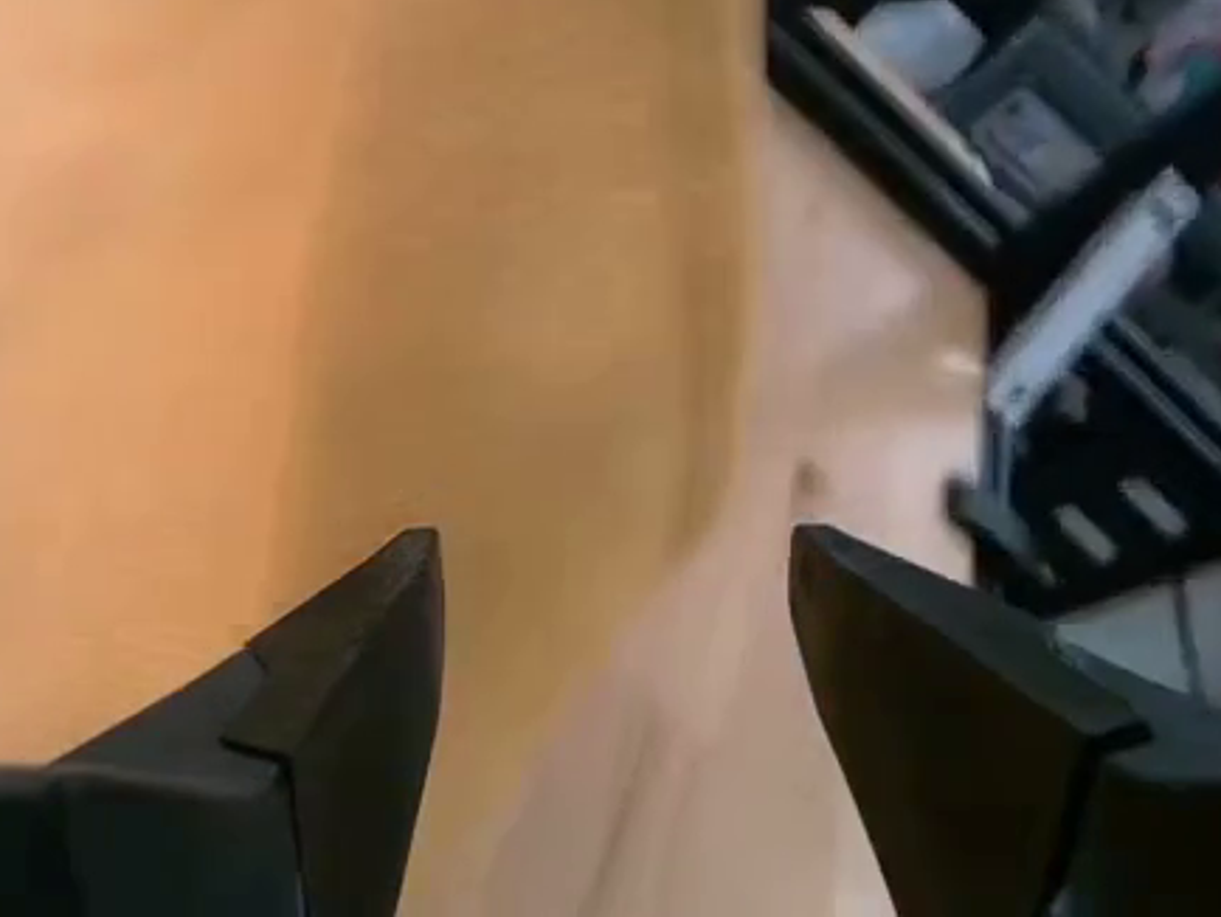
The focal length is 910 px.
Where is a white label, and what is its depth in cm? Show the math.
Pixel: (1123, 254)
Edge pixels: (990, 408), (1186, 183)
Span in pixels = sqrt((1186 - 990)**2 + (408 - 183)**2) = 298 px
True span ~ 15.0 cm
Distance from the camera = focal length * true span / span in pixels = 910 * 15.0 / 298 = 45.8 cm
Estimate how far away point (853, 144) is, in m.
0.54
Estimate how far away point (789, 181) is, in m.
0.49
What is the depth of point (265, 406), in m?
0.22
